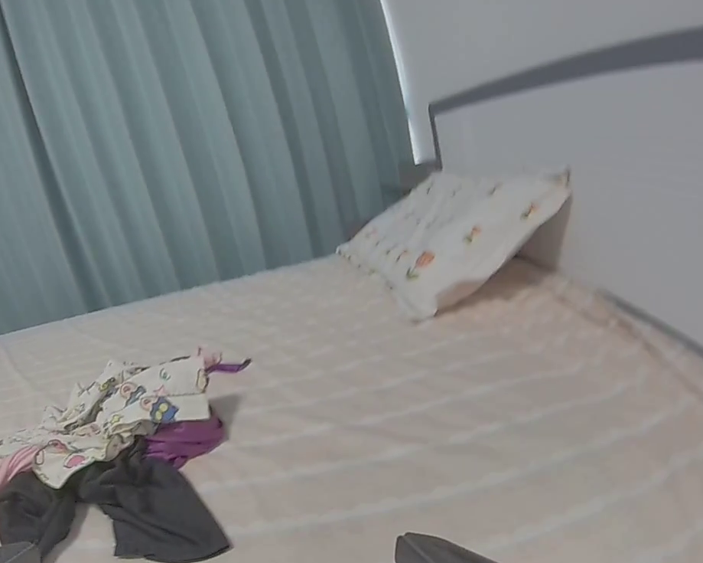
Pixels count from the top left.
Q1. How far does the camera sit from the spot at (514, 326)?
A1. 75 cm

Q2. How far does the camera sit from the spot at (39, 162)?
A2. 141 cm

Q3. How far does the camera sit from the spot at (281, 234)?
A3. 175 cm

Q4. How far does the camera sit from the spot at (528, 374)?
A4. 59 cm

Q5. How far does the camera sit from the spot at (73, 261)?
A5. 154 cm

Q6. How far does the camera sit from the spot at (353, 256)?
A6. 131 cm

